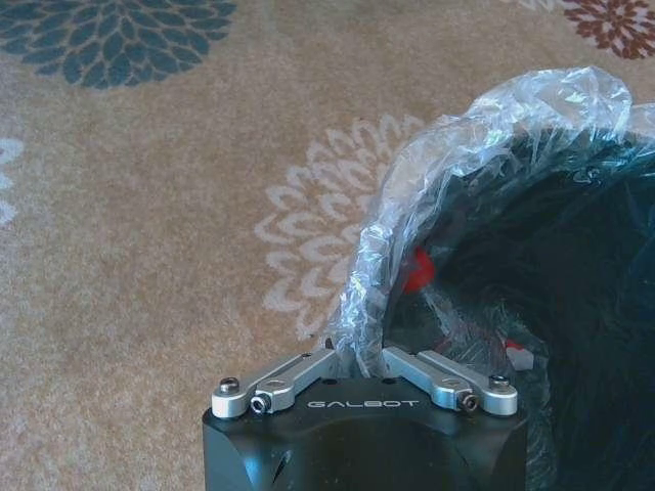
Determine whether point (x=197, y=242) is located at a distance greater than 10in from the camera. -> Yes.
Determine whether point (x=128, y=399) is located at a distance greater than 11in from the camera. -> Yes.
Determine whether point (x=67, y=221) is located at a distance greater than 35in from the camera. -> No.
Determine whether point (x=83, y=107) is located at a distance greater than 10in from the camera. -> Yes.
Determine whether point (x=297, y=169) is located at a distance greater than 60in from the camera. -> No.
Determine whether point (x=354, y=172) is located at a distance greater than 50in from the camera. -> No.
